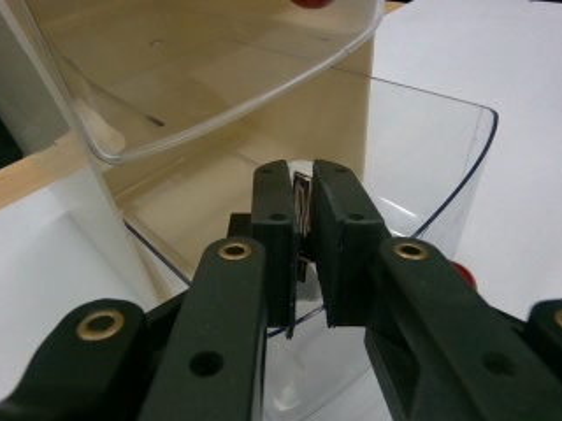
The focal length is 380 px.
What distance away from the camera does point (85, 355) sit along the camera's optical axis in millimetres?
52

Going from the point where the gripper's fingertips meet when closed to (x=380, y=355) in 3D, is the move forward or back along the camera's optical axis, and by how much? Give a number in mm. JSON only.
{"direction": "back", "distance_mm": 35}

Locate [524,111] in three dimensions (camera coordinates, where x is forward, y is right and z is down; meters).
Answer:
(0.286, 0.181, -0.074)

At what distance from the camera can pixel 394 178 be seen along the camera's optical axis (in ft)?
0.668

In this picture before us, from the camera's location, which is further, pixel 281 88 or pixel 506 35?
pixel 506 35

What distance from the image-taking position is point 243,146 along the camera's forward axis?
10.00 inches

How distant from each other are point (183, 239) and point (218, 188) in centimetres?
4.1

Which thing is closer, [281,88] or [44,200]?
[281,88]

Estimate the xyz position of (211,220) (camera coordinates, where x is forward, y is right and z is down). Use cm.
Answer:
(20.5, -3.7, 0.5)

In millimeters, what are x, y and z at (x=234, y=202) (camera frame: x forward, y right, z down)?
(214, -26, -4)

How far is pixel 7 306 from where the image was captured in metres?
0.198

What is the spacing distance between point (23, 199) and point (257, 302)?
278 millimetres

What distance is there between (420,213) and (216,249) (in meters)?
0.158

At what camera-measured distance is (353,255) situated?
8.3 cm

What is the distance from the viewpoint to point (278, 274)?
0.086 metres

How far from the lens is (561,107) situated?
284 millimetres

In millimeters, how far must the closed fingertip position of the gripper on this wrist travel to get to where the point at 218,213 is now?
106

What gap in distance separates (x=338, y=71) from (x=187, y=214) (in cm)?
10.9

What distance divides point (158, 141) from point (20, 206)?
222 millimetres

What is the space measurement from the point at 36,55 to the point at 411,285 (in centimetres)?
8.6

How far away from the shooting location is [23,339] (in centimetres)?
18.2

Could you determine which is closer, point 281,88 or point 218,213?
point 281,88

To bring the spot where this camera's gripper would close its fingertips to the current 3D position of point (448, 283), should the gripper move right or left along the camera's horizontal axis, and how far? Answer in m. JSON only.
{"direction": "right", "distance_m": 0.022}

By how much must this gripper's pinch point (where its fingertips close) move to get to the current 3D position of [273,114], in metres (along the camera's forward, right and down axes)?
(0.121, -0.012, -0.060)

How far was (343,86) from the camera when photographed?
0.179 metres

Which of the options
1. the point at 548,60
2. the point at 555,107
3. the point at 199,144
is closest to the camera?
the point at 199,144

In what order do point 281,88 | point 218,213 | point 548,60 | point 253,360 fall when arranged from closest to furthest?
point 253,360 < point 281,88 < point 218,213 < point 548,60
